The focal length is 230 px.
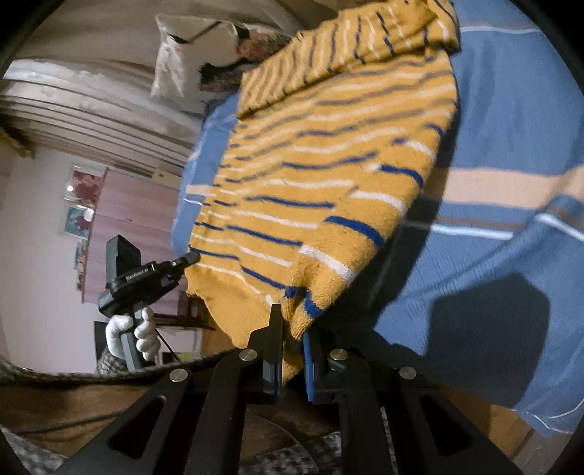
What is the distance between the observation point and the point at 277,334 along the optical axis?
9.0 cm

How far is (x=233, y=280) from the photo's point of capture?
236 millimetres

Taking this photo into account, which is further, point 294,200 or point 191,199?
point 191,199

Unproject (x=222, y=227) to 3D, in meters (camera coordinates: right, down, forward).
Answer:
(-0.089, -0.031, 0.289)

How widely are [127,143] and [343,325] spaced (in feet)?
4.818

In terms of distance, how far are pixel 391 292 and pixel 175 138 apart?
1165 mm

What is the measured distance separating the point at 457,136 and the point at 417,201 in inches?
2.33

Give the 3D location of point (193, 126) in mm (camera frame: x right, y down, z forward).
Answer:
(-334, -434, 650)

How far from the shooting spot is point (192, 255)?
11.90 inches

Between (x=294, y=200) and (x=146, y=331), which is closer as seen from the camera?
(x=294, y=200)

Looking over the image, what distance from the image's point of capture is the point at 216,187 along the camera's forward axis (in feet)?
1.191

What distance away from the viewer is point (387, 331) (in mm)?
125

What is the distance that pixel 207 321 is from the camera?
1.728 metres

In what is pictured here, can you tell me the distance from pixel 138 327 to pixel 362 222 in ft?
0.976

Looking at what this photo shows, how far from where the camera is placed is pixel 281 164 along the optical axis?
22.7 centimetres

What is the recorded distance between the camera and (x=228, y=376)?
6.4 centimetres

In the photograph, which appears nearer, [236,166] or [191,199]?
[236,166]

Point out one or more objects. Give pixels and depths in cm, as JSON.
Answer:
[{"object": "white glove", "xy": [146, 345], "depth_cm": 23.8}]
